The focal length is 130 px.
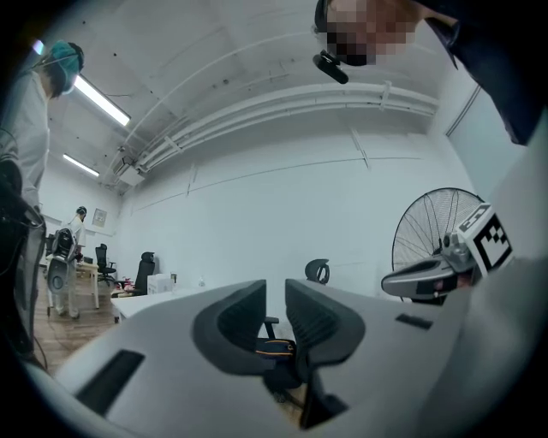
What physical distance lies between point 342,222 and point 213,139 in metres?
2.478

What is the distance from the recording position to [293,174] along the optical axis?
1379mm

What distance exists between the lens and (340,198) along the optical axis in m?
1.179

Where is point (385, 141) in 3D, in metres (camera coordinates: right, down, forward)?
(1.414, -0.984, 1.187)

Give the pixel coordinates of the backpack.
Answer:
[276,347]

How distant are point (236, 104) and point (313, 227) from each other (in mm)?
1564

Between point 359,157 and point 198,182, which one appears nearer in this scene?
point 359,157

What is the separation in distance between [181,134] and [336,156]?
205.2cm

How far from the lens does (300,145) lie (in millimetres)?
1472

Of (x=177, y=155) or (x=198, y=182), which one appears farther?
(x=177, y=155)

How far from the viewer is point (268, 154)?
5.109ft

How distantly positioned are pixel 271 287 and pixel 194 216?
1355 mm

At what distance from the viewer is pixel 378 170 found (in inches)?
44.60

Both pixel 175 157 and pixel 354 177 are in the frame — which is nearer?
pixel 354 177

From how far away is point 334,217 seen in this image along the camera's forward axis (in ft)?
3.765

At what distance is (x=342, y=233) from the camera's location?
3.578 feet

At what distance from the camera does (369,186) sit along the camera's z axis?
1124mm

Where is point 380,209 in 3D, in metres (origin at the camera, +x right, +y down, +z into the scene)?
(1.028, -0.093, 1.043)
